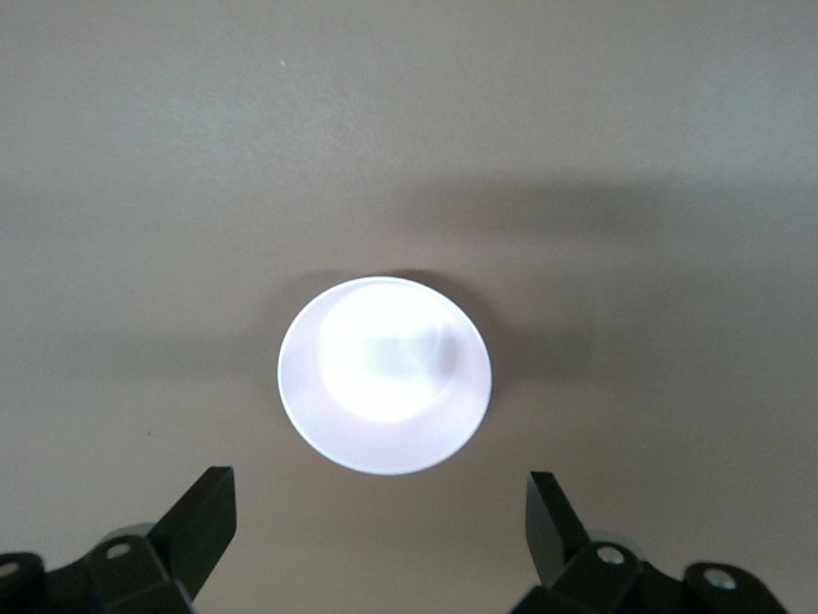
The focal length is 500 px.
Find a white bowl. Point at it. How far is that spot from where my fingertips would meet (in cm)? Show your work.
Where the fingertips would meet: at (381, 499), depth ≈ 16.4 cm
White bowl: at (385, 367), depth ≈ 31.8 cm
Ahead = object depth - fingertip depth = 31.8 - 16.4 = 15.4 cm
Right of the fingertips ≈ -0.7 cm
Down from the fingertips ≈ -2.7 cm
Distance = sqrt(ahead^2 + right^2 + down^2) = sqrt(15.4^2 + (-0.7)^2 + (-2.7)^2) = 15.7 cm
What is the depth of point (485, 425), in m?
0.33
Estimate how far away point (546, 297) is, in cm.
30.4
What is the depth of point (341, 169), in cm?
28.7
